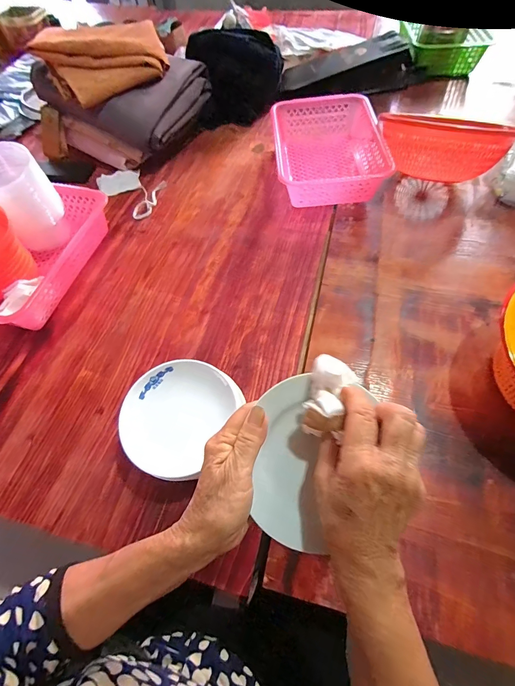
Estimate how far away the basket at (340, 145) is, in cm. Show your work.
Edges: (275, 152), (390, 153)
Real size ≈ 24.7 cm
Size in the image = √((390 - 275)² + (153 - 152)²) = 115 px
Focal length ≈ 330 px
Depth = focal length · real size / size in the image = 330 · 24.7 / 115 = 70.9 cm
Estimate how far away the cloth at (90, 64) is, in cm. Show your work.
Edges: (27, 50), (165, 50)
Real size ≈ 29.1 cm
Size in the image = 165 - 27 = 138 px
Depth = focal length · real size / size in the image = 330 · 29.1 / 138 = 69.6 cm
